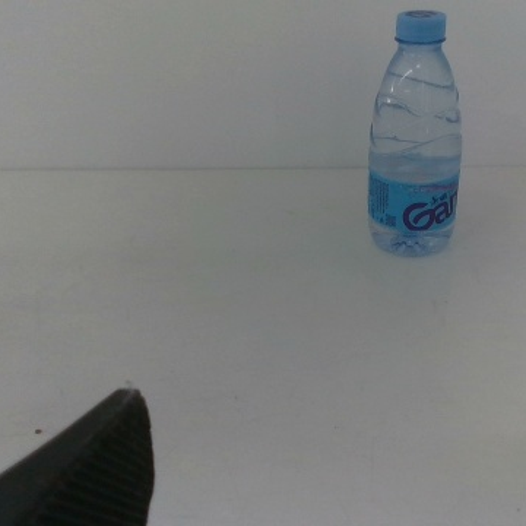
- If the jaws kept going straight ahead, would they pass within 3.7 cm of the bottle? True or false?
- False.
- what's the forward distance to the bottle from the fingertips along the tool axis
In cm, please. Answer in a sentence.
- The along-axis distance from the fingertips to the bottle works out to 34.1 cm.
